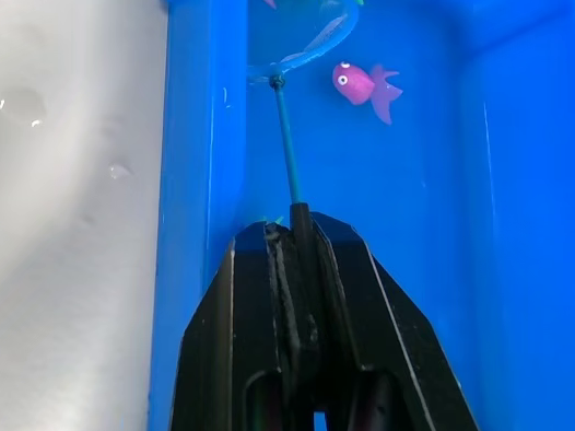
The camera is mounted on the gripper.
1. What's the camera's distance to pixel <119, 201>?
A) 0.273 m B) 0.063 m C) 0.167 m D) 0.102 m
C)
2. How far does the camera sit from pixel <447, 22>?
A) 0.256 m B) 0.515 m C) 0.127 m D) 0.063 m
A)
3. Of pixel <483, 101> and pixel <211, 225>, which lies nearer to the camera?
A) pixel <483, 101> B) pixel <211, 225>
B)
